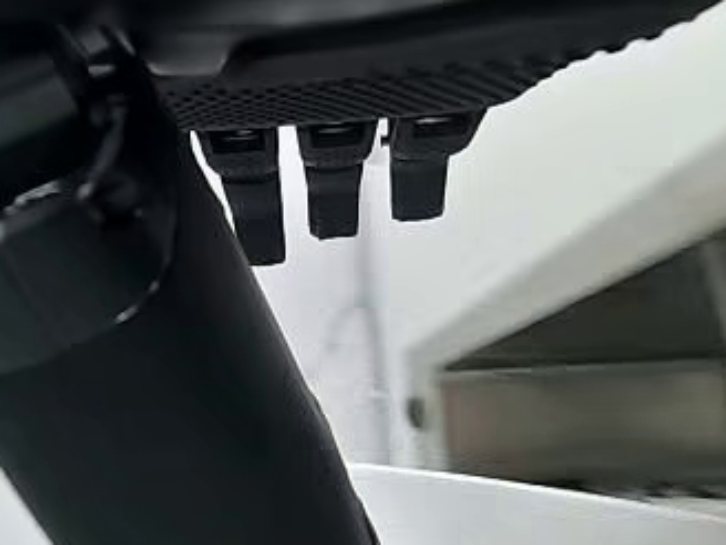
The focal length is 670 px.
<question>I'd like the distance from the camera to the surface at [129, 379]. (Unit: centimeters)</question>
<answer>Relative to the camera, the surface at [129, 379] sits at a depth of 5.9cm.</answer>
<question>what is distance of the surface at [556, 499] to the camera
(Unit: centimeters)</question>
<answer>The camera is separated from the surface at [556, 499] by 17.7cm.</answer>
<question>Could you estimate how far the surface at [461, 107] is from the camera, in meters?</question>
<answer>Along the camera's viewing axis, the surface at [461, 107] is 0.083m out.</answer>
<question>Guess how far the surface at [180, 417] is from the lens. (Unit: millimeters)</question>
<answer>The distance between the lens and the surface at [180, 417] is 62mm.</answer>
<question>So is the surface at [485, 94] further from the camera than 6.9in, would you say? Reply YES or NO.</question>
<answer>NO</answer>
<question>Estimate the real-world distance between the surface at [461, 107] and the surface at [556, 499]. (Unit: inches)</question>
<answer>The estimated distance from the surface at [556, 499] to the surface at [461, 107] is 5.0in.</answer>
